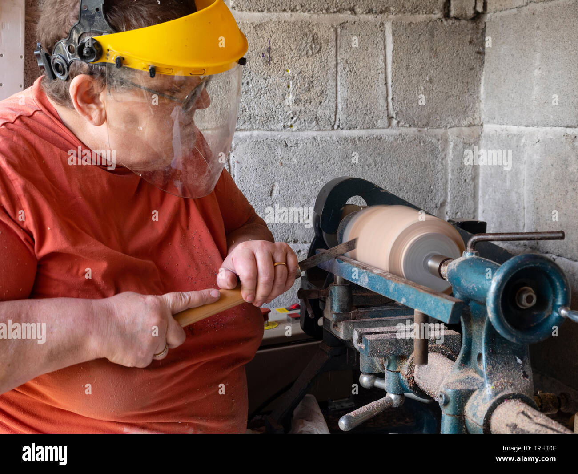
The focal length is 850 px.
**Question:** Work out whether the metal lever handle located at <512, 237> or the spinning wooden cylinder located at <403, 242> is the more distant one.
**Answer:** Probably the spinning wooden cylinder.

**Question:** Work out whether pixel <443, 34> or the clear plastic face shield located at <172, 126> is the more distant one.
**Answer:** Probably pixel <443, 34>.

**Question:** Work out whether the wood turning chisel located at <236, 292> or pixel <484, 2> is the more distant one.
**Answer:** Probably pixel <484, 2>.

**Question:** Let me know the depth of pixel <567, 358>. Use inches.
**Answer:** Depth: 67.1 in.

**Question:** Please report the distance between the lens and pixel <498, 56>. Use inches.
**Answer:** Somewhere near 75.1 in.

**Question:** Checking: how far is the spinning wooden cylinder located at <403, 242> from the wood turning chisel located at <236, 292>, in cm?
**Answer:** That's roughly 26.6 cm.

